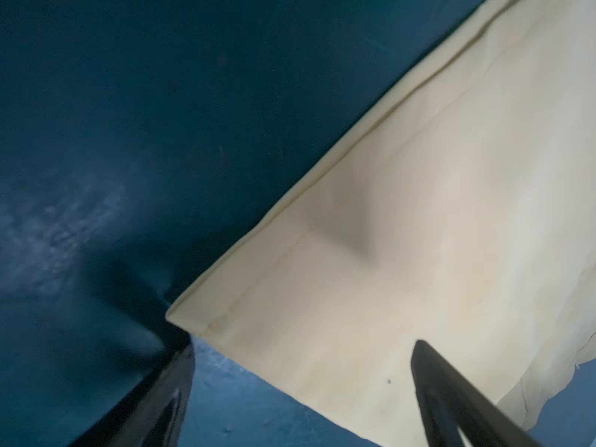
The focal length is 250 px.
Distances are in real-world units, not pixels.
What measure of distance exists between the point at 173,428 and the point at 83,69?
102 mm

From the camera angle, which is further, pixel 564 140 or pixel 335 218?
pixel 564 140

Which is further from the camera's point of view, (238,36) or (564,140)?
(564,140)

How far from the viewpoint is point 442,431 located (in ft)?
0.261

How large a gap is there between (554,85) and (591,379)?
1.380 ft

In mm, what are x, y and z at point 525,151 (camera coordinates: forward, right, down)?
(132, 122, -36)

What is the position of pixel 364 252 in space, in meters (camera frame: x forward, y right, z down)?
(0.116, 0.031, 0.013)

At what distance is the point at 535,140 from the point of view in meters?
0.132

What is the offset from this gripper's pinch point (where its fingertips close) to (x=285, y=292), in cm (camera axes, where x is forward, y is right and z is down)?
(1.2, -0.6, -2.2)

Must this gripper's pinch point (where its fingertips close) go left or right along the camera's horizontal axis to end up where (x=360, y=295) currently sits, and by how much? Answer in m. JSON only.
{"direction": "right", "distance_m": 0.029}

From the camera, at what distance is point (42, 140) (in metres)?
0.065

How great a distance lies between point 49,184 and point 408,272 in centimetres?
14.2

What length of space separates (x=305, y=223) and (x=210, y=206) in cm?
3.7

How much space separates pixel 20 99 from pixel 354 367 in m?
0.158

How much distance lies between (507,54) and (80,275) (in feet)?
0.611

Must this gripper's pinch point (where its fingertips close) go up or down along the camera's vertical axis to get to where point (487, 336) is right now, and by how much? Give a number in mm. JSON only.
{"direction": "down", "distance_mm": 24}

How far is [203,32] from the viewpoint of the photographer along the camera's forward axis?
0.071m

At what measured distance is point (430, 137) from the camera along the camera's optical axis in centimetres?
10.9

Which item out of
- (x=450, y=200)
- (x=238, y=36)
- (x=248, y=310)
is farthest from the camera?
(x=450, y=200)

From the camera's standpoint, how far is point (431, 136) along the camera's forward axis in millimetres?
110

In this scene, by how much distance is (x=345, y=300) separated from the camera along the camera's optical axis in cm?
11.9

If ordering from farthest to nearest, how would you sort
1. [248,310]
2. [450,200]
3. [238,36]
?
[450,200], [248,310], [238,36]

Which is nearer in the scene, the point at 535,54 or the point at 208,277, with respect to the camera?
the point at 208,277

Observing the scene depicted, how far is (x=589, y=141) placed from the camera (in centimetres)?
15.4

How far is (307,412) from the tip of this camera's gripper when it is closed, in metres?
0.058

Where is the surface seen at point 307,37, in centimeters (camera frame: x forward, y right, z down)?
(8.2, 0.3, -5.8)

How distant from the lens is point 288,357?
0.383 feet
